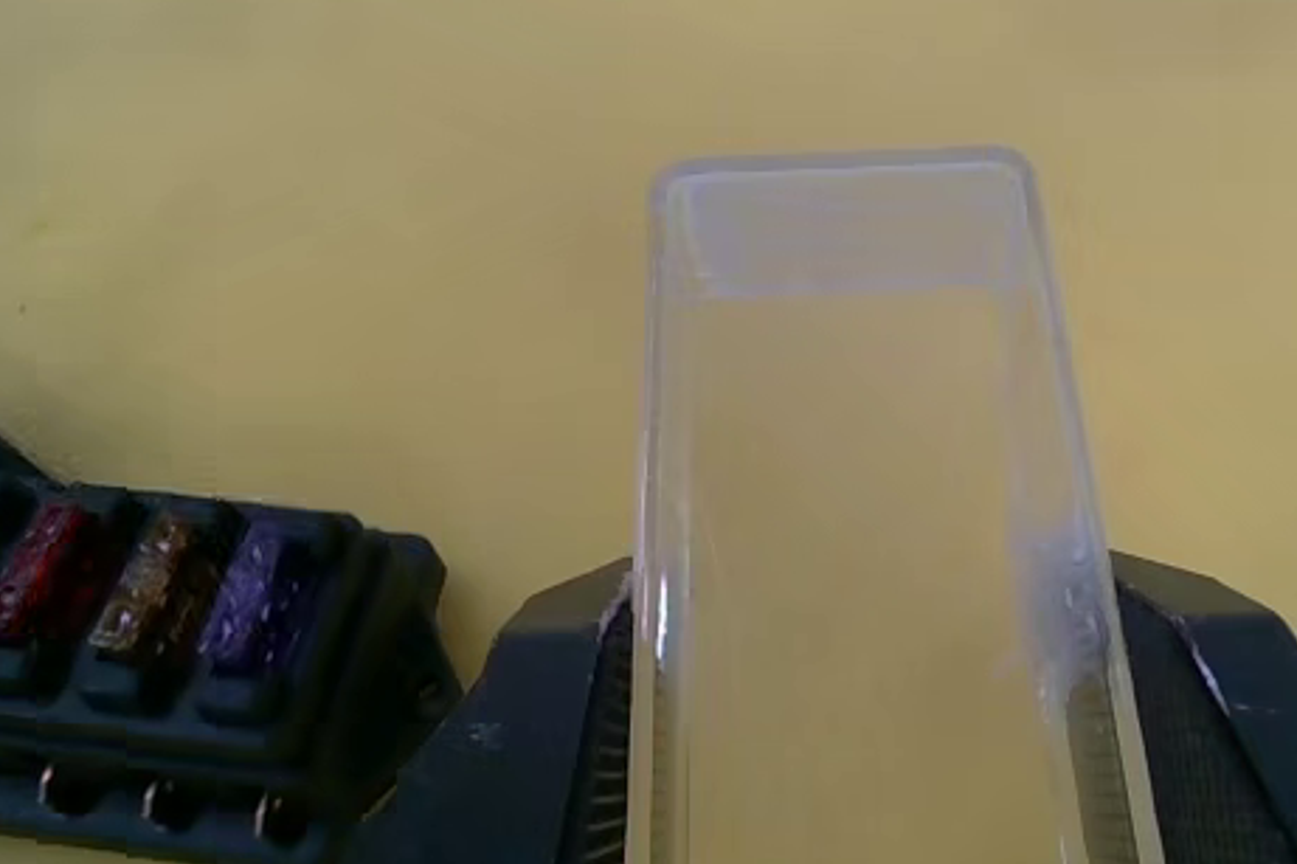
The maximum extent of the purple fuse is roughly two centimetres.
The purple fuse appears at a camera distance of fourteen centimetres.
